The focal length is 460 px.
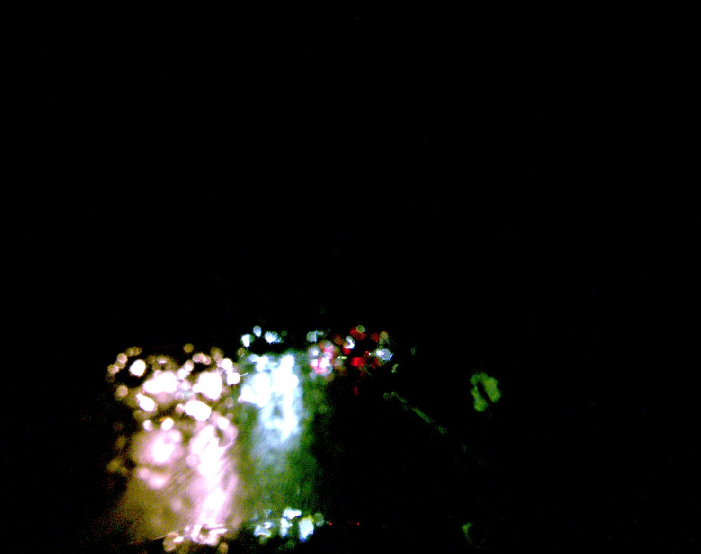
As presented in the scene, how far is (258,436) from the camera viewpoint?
749 centimetres

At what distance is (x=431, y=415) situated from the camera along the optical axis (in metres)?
9.15

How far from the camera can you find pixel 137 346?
34543mm

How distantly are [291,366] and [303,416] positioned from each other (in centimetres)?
1859

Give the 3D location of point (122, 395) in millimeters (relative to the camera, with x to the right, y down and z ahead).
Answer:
(-7482, 3787, 14398)

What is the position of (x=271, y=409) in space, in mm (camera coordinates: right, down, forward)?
(-1839, 3046, 10429)

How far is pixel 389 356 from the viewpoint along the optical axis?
3290 cm

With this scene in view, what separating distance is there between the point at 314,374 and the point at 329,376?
0.81 meters

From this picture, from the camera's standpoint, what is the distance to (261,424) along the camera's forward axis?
8589 mm

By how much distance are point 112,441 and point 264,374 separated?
824 inches

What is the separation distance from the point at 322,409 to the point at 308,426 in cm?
230

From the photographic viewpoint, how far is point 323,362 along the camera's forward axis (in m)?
24.1

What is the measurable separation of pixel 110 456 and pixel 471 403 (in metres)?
5.93

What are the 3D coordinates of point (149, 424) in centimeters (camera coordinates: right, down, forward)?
(-394, 282, 856)

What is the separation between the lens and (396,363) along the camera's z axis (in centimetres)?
2870

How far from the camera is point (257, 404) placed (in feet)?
36.6

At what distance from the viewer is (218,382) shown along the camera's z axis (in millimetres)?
11151

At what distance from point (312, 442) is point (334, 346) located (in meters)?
17.4
